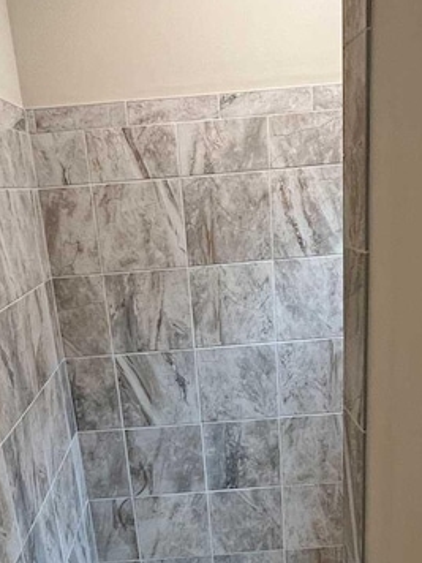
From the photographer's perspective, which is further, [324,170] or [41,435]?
[324,170]

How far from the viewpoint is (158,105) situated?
5.68ft

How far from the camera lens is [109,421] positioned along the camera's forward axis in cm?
183

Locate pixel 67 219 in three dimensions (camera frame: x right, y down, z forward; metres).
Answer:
(-0.46, -0.18, 1.75)

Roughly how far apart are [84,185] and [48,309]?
0.40 meters

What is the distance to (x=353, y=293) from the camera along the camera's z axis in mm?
844

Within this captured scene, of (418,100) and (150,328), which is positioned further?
(150,328)

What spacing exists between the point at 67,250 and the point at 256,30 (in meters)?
0.87

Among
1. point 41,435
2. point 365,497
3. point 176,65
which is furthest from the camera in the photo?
point 176,65

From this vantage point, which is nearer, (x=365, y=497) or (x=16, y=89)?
(x=365, y=497)

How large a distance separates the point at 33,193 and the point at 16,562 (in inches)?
41.8

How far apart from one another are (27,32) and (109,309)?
0.85 metres

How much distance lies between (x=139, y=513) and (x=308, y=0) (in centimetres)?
175

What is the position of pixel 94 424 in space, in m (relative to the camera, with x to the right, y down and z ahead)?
(-0.41, 0.51, 1.83)

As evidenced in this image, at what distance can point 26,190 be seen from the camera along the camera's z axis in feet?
5.35

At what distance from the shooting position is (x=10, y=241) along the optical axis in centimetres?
143

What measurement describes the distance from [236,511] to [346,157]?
1.46 m

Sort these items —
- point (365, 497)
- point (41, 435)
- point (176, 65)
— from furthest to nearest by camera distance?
point (176, 65) → point (41, 435) → point (365, 497)

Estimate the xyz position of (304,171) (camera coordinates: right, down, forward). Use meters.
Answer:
(0.29, -0.32, 1.75)

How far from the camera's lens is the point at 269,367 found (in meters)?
1.82

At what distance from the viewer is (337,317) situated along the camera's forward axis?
180cm

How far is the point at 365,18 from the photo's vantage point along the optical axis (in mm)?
770

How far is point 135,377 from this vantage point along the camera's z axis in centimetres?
182
